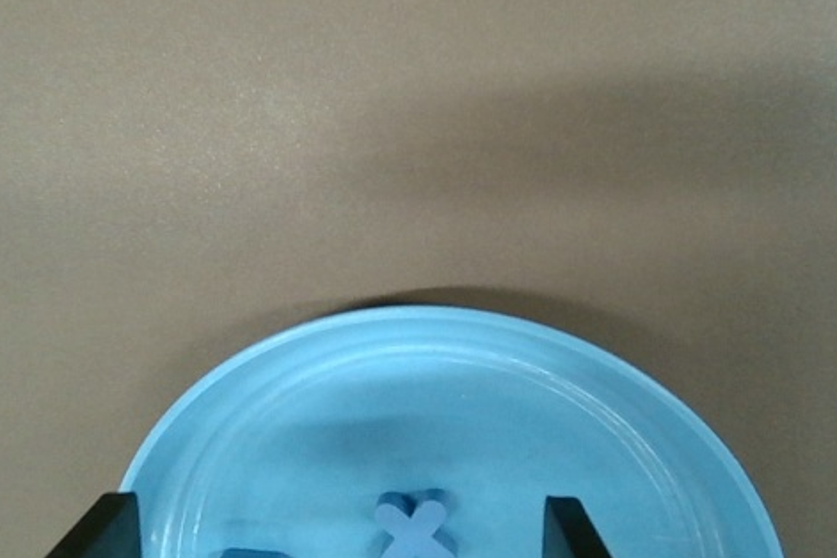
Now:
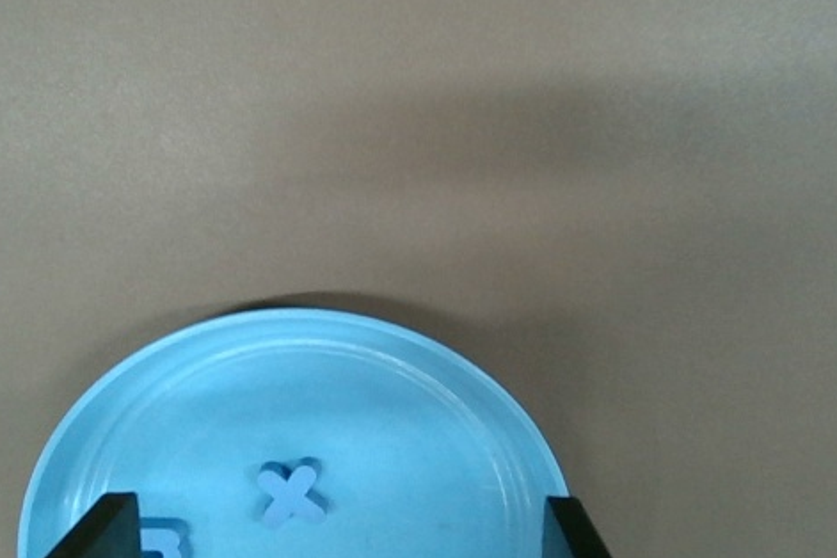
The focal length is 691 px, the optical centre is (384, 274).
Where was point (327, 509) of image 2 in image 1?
[459, 553]
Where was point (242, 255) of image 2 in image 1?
[358, 240]
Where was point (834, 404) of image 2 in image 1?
out of view
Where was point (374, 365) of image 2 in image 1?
[519, 378]
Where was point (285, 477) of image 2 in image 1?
[408, 512]
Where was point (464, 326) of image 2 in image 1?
[636, 330]
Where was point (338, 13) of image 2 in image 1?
out of view
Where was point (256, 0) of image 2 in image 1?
out of view
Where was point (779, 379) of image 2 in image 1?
out of view
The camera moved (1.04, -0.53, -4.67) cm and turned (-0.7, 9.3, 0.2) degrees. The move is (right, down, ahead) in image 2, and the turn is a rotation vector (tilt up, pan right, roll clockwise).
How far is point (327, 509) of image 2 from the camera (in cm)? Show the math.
Match in image 1: (459, 553)
Lens distortion: small
With the camera's turn undone = (459, 553) rotated by (0.7, -9.3, -0.2) degrees = (347, 542)
Parallax in y = 542 - 509 = 33 px
Pixels from centre = 542 - 274 = 268 px
Depth = (focal length * move down - pixels from centre * move ahead) / parallax = (691 * (-0.53) - 268 * (-4.67)) / 33 = (-366.23 - (-1251.56)) / 33 = 885.33 / 33 = 26.8 cm
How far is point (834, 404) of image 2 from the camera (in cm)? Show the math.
Match in image 1: out of view, so can't triangulate
Estimated depth ≈ 26.9 cm
